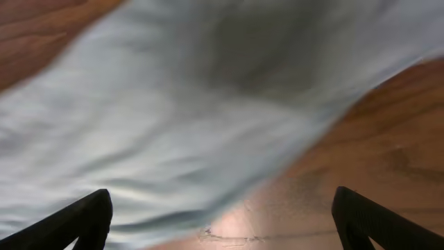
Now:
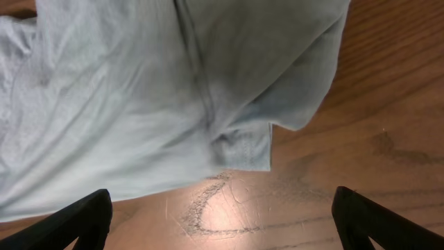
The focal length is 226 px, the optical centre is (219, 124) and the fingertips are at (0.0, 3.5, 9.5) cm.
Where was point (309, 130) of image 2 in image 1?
[324, 143]
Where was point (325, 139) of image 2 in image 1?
[339, 153]
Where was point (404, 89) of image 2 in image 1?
[418, 107]
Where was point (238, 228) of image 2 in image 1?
[248, 236]
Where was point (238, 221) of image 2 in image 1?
[249, 230]
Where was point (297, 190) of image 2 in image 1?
[310, 202]
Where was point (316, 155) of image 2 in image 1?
[329, 168]
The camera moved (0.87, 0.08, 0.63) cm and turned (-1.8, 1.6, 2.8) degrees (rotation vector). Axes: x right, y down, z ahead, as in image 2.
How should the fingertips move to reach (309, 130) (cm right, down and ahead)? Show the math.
Same point in image 1: (324, 143)
Lens distortion: small
Corrected for the turn = (324, 143) rotated by (1.8, -1.6, -2.8) degrees = (317, 131)
Disparity in x = 317 - 309 = 8 px, too small to triangulate
Depth ≈ 18.1 cm
Right of the camera = (x - centre x) · depth / focal length = (309 - 219) · 18.1 / 226 = 7.2 cm
Down from the camera = (y - centre y) · depth / focal length = (130 - 124) · 18.1 / 226 = 0.5 cm
Offset = (right, down, depth) - fingertips = (7.2, 0.5, 18.1) - (0.0, 3.5, 9.5) = (7.2, -3.0, 8.6) cm
Between the fingers? no
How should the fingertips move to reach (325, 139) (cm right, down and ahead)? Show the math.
Same point in image 1: (339, 153)
Lens distortion: small
Corrected for the turn = (339, 153) rotated by (1.8, -1.6, -2.8) degrees = (332, 140)
Disparity in x = 332 - 325 = 7 px, too small to triangulate
Depth ≈ 18.1 cm
Right of the camera = (x - centre x) · depth / focal length = (325 - 219) · 18.1 / 226 = 8.5 cm
Down from the camera = (y - centre y) · depth / focal length = (139 - 124) · 18.1 / 226 = 1.2 cm
Offset = (right, down, depth) - fingertips = (8.5, 1.2, 18.1) - (0.0, 3.5, 9.5) = (8.5, -2.3, 8.6) cm
Between the fingers? no
